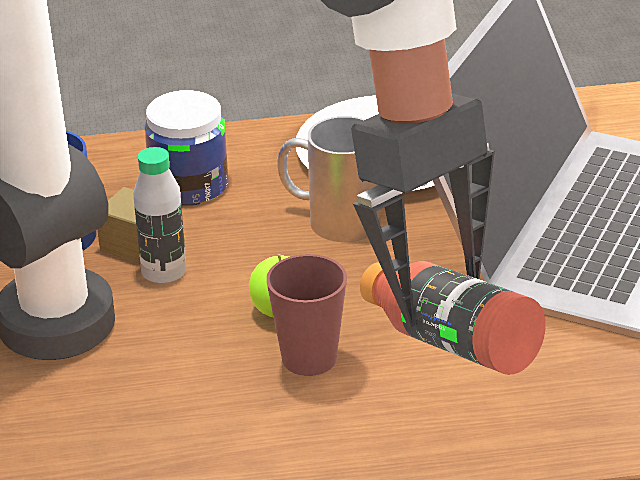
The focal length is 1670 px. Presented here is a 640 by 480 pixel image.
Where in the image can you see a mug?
(329, 179)

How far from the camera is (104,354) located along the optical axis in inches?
62.80

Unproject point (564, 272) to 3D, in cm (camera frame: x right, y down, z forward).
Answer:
(24.3, 3.2, 166.4)

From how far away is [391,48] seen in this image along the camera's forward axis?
3.429ft

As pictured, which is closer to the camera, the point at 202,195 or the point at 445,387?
the point at 445,387

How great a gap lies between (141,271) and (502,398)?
0.40m

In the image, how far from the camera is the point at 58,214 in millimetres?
1516

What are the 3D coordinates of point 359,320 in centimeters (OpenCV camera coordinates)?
(3.8, 7.8, 162.9)

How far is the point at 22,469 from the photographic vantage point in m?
1.47

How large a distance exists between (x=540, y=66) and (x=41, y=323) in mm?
607

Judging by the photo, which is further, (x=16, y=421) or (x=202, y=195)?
(x=202, y=195)

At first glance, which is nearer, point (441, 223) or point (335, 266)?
point (335, 266)

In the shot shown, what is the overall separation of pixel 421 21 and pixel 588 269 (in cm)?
68.1

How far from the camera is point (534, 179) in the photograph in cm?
175.1

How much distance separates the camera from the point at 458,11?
3.84 meters

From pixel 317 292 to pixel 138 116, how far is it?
1.98m

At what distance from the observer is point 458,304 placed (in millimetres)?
1111

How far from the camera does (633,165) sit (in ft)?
5.97

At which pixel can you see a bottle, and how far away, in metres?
(159, 218), 1.641 metres
